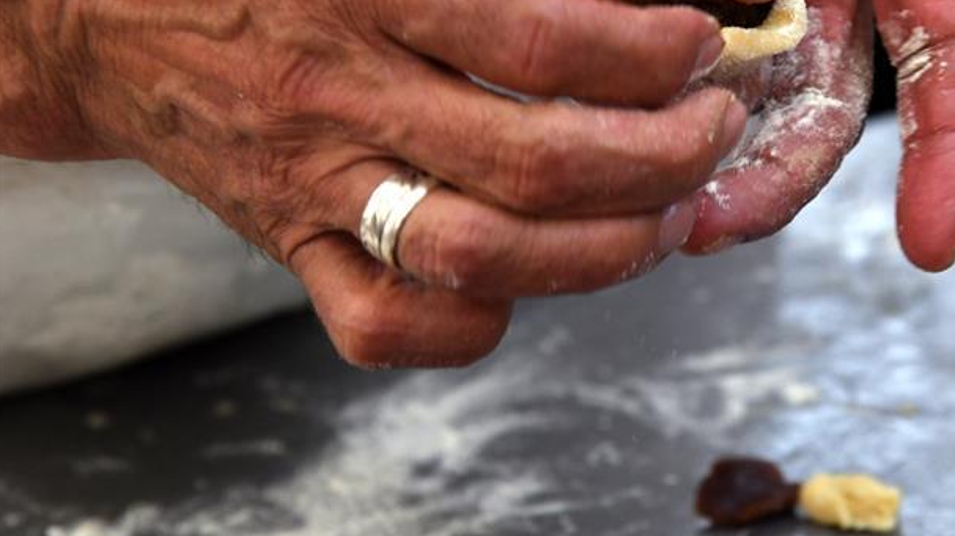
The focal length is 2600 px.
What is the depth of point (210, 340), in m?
0.744
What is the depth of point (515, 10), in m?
0.495
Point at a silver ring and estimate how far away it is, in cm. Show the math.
Location: (392, 212)
Endpoints: (370, 255), (416, 170)
Size in pixels = √((416 − 370)² + (255 − 170)²) = 97 px
Actual size ≈ 1.9 cm
Depth = focal length × actual size / size in pixels = 2600 × 1.9 / 97 = 50.9 cm
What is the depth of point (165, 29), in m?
0.524
